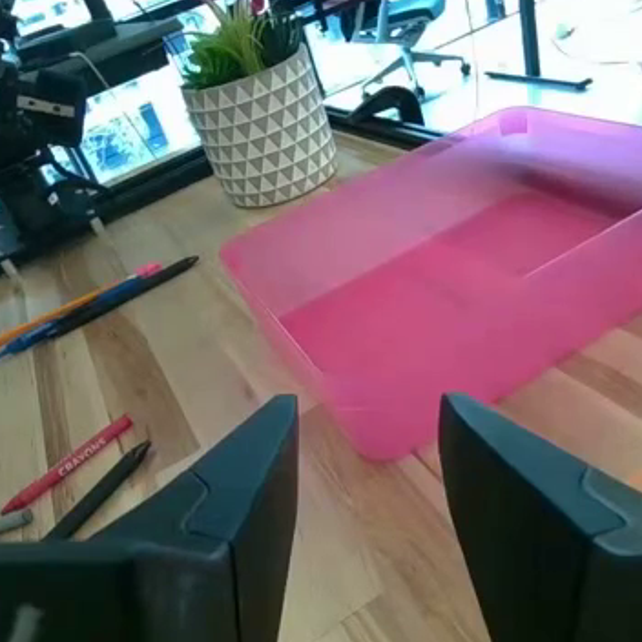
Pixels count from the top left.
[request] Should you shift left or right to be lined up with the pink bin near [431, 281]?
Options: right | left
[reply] right
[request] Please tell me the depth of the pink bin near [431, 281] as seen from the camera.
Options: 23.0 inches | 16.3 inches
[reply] 16.3 inches
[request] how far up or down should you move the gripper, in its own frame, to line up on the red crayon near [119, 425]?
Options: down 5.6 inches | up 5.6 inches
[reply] down 5.6 inches
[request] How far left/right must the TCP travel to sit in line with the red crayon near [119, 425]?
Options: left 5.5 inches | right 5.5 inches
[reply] left 5.5 inches
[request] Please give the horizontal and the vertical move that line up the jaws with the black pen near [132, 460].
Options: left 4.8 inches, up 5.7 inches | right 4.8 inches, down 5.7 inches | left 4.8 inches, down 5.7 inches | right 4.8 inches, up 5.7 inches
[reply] left 4.8 inches, down 5.7 inches
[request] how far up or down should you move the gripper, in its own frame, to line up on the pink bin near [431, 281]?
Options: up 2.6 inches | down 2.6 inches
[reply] down 2.6 inches
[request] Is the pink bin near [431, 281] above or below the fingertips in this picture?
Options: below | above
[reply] above
